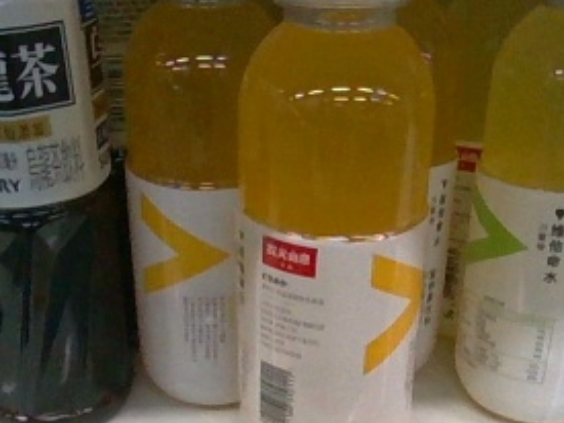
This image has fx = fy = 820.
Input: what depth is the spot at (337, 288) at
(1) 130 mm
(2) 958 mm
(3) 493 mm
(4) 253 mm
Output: 4
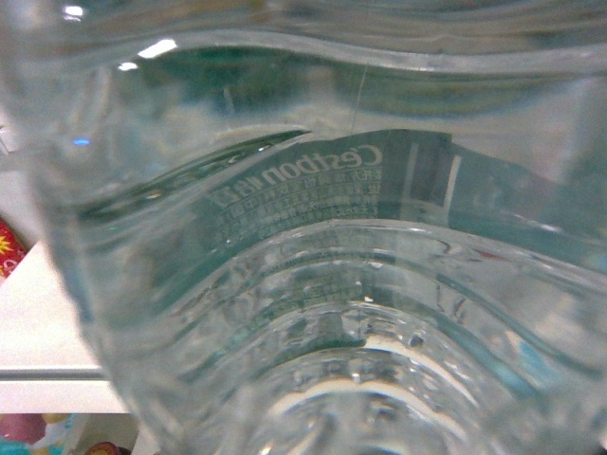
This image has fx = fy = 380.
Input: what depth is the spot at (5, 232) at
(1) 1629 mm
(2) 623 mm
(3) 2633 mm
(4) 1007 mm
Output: 2
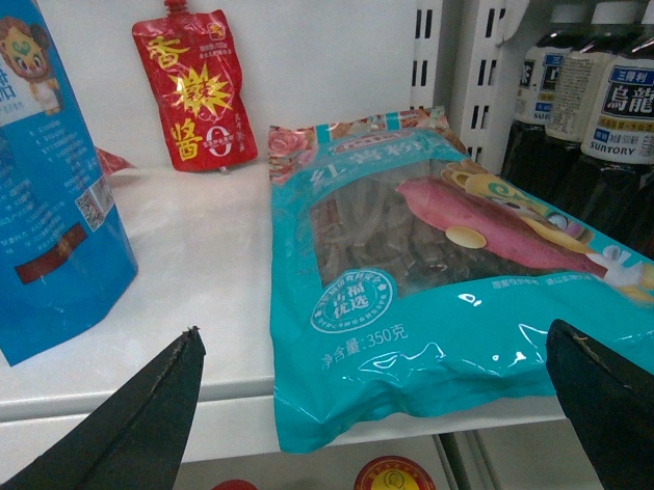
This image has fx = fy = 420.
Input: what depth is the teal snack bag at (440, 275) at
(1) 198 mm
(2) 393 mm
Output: 1
